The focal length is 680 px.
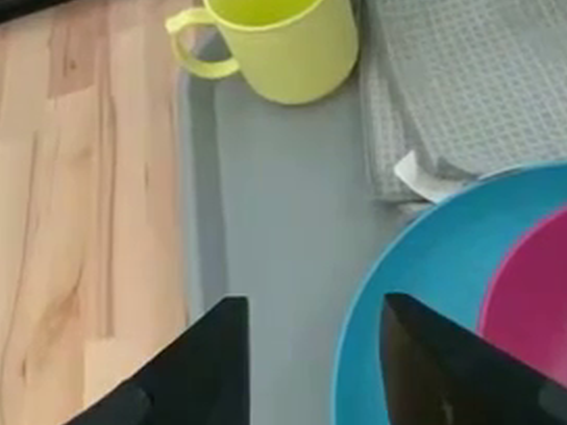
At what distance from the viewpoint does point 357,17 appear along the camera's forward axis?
487 millimetres

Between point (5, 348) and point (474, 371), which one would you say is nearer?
point (474, 371)

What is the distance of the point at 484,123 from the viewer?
16.44 inches

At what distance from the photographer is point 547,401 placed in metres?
0.07

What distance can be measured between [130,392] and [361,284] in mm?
299

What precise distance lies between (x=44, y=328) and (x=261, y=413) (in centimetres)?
16.8

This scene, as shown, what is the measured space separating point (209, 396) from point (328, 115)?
0.40 meters

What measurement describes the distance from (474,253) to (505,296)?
0.260 feet

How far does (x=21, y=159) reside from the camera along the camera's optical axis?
1.737ft

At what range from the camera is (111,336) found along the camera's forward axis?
434mm

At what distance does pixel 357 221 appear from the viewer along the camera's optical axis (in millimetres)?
421

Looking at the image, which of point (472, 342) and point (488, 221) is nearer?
point (472, 342)

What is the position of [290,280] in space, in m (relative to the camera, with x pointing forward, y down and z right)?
(0.414, 0.041, 0.004)

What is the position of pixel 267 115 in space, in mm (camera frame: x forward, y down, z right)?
(476, -68, -11)

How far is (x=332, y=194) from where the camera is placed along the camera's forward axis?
0.43 metres

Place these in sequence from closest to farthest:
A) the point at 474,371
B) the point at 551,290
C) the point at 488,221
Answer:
1. the point at 474,371
2. the point at 551,290
3. the point at 488,221

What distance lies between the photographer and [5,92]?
572mm

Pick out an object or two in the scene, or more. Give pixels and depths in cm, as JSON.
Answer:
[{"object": "napkin", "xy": [547, 76], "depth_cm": 41.9}]
